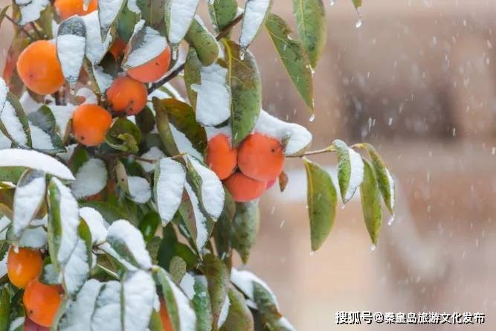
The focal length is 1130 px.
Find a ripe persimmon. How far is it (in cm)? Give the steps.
Pixel: (40, 68)
Endpoints: (33, 42), (48, 94)
Apparent span = sqrt((48 - 33)^2 + (94 - 42)^2) = 54 px
Physical span: about 5.5 cm
Distance = focal length * physical span / apparent span = 1130 * 5.5 / 54 = 115.1 cm
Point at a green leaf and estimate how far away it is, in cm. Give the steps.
Pixel: (242, 91)
Endpoints: (238, 45), (245, 137)
Apparent span = sqrt((245 - 238)^2 + (137 - 45)^2) = 92 px
Physical span: about 9.2 cm
Distance = focal length * physical span / apparent span = 1130 * 9.2 / 92 = 113.0 cm
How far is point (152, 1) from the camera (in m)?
1.078
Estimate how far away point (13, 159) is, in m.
0.951
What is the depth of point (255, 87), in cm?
111.9
